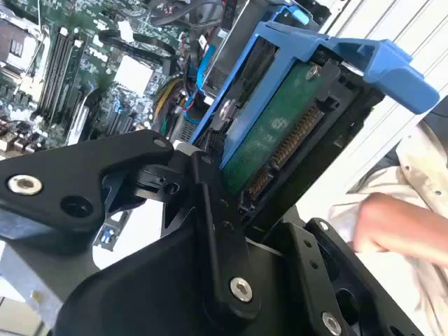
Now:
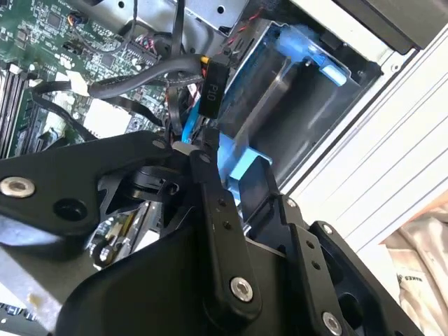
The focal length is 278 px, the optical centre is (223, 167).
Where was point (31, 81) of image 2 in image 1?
[76, 41]
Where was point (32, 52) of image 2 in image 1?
[76, 18]
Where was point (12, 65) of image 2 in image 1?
[62, 28]
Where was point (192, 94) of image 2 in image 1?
[203, 47]
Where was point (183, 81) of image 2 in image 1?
[201, 26]
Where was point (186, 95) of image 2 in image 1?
[198, 48]
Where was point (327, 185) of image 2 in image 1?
hidden
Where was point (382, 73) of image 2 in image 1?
[331, 14]
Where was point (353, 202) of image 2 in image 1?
hidden
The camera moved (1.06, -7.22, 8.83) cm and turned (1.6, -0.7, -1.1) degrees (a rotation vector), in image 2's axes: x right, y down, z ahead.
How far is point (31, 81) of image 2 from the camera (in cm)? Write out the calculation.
Match in image 1: (76, 41)
Lens distortion: small
With the camera's turn undone = (76, 41) rotated by (-1.6, 0.7, 1.1) degrees = (84, 48)
Parallax in x = 84 - 31 = 53 px
Pixels from centre = 84 - 223 = -139 px
Depth = (focal length * move right - pixels from centre * move ahead) / parallax = (278 * 1.06 - (-139) * 8.83) / 53 = (294.68 - (-1227.37)) / 53 = 1522.05 / 53 = 28.7 cm
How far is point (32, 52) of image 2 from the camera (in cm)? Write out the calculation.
Match in image 1: (76, 18)
Lens distortion: small
With the camera's turn undone = (76, 18) rotated by (-1.6, 0.7, 1.1) degrees = (85, 26)
Parallax in x = 85 - 32 = 53 px
Pixels from centre = 85 - 223 = -138 px
Depth = (focal length * move right - pixels from centre * move ahead) / parallax = (278 * 1.06 - (-138) * 8.83) / 53 = (294.68 - (-1218.54)) / 53 = 1513.22 / 53 = 28.6 cm
